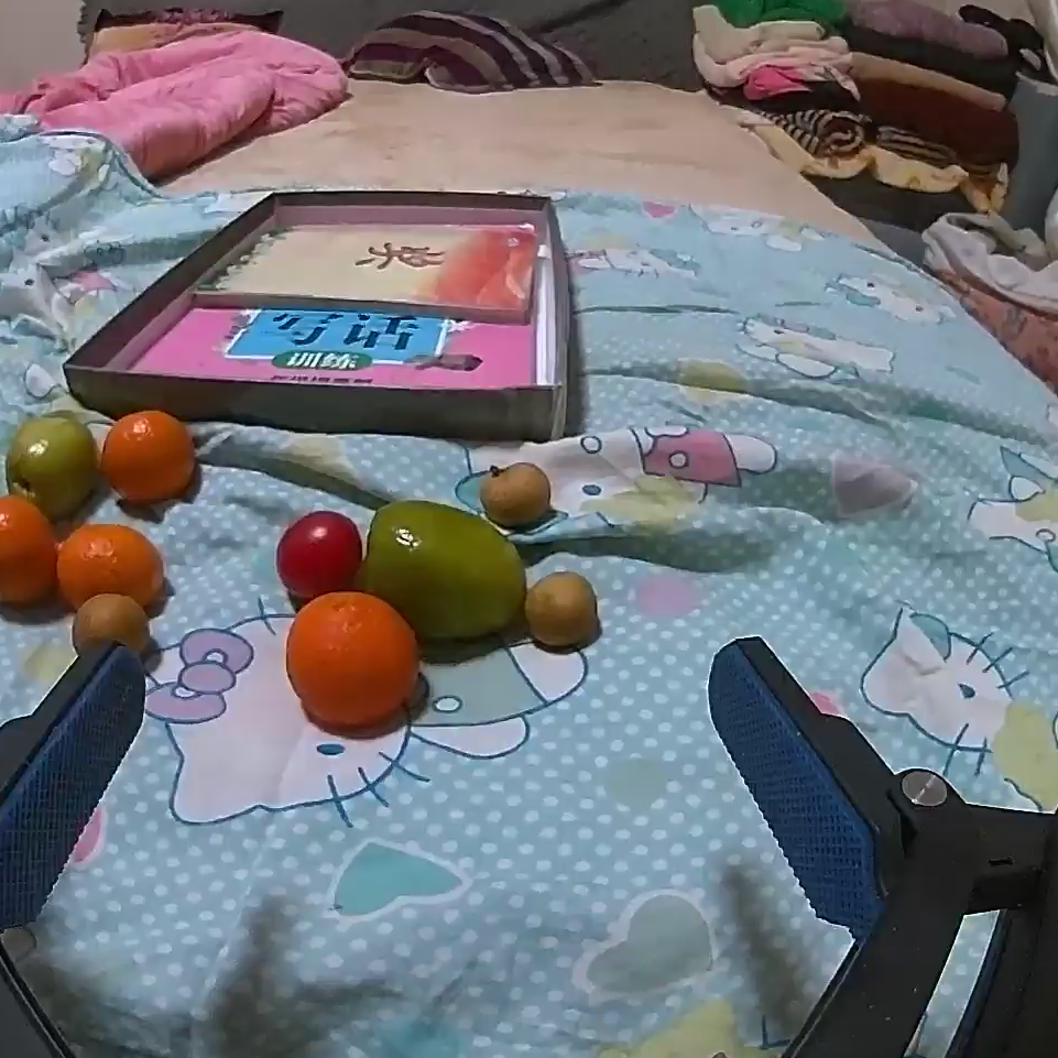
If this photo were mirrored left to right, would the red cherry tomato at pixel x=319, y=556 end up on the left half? No
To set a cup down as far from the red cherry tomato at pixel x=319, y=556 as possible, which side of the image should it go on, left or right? Right
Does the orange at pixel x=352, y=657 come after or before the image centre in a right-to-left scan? After
